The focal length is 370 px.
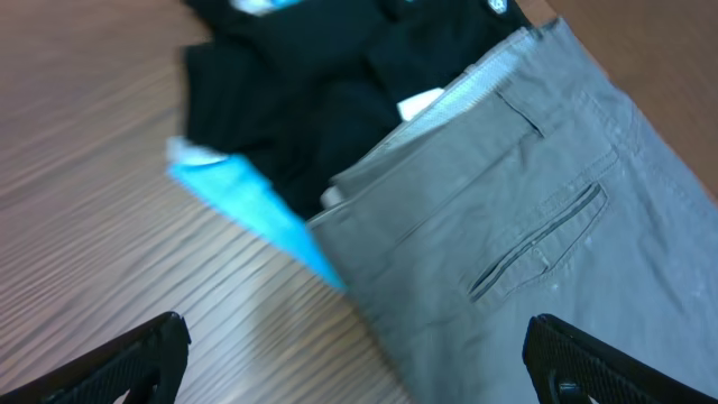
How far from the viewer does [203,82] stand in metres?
0.24

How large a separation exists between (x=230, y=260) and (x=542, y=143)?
0.24 metres

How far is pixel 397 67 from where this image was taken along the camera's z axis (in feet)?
0.88

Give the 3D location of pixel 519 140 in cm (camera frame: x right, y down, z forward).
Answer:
(11.2, -4.1, 24.8)

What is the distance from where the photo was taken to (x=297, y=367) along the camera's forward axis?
10.36 inches

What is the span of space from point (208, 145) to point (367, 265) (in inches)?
5.57

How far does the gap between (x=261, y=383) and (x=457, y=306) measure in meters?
0.15

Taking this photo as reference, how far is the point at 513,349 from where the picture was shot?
0.796 feet

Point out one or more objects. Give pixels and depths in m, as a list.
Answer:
- waistband (471, 83): 0.259 m
- stitched back pocket (539, 253): 0.250 m
- black garment (282, 102): 0.250 m

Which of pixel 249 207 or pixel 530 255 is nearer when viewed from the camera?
pixel 530 255

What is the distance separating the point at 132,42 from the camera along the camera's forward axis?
0.29m

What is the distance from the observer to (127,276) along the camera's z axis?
0.844 ft

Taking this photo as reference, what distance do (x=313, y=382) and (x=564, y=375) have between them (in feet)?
0.72

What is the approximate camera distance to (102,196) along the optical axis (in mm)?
265

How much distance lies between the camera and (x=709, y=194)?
342 millimetres

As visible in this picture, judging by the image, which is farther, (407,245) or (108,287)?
(108,287)

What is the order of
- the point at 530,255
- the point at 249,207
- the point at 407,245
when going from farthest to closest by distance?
the point at 249,207 → the point at 530,255 → the point at 407,245

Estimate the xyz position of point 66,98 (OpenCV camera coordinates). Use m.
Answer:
(-0.221, -0.078, 0.276)
